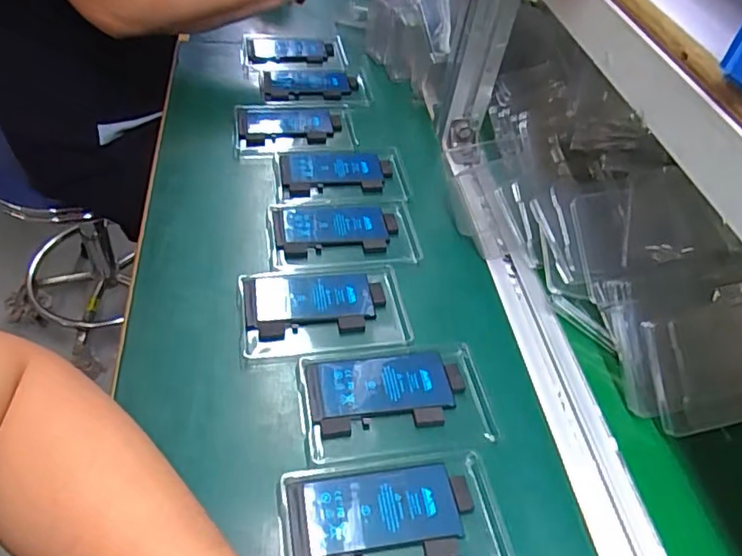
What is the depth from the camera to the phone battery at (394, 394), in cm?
39.3
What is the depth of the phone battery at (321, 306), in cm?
44.1
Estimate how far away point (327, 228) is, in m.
0.495
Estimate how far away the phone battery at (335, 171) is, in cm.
55.8
